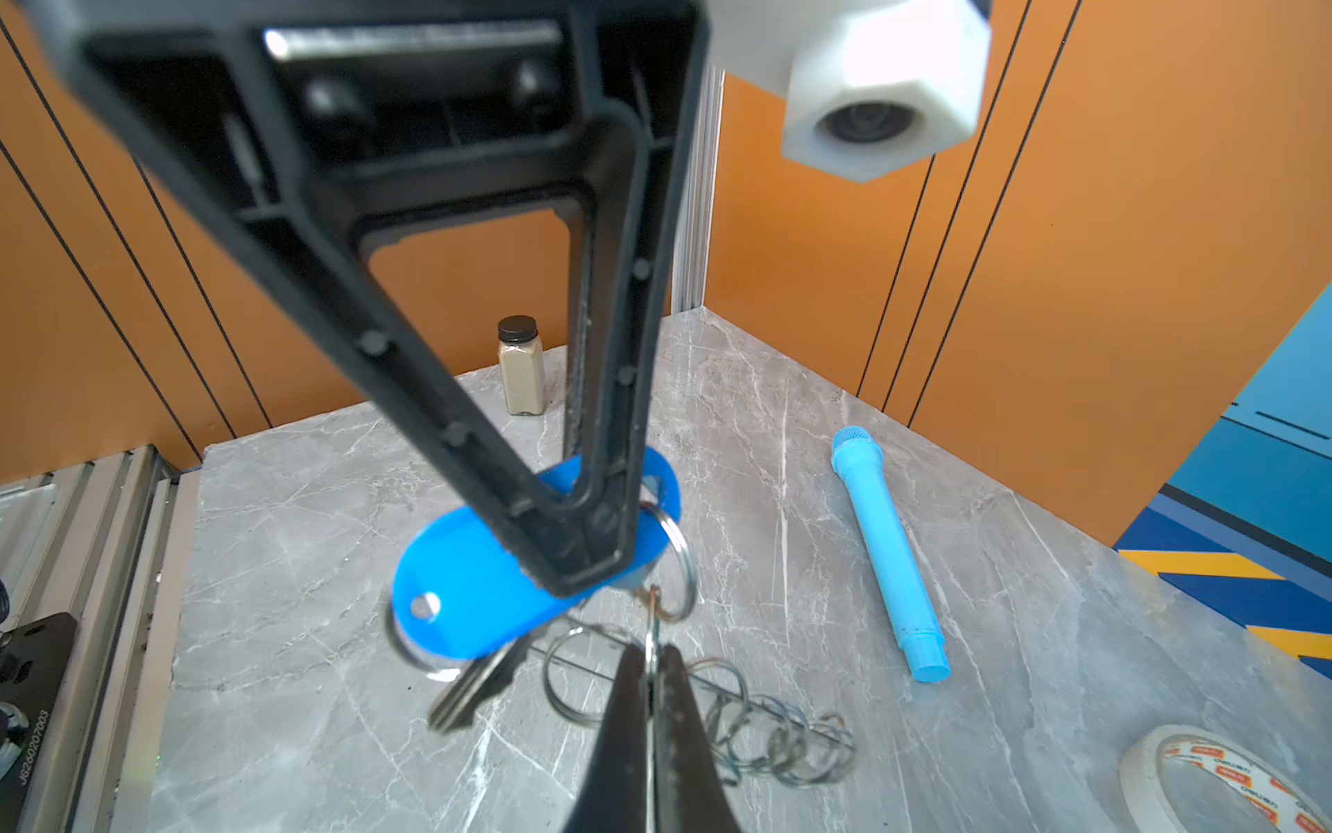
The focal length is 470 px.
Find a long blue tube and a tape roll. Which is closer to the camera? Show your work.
Long blue tube: pixel (857, 455), depth ≈ 46.2 cm
Tape roll: pixel (1172, 744), depth ≈ 29.2 cm
Depths: 29.2 < 46.2
Closer to the camera: tape roll
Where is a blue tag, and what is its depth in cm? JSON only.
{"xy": [455, 562], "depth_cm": 7.4}
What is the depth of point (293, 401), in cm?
56.8
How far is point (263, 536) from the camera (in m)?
0.42
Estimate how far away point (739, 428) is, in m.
0.56
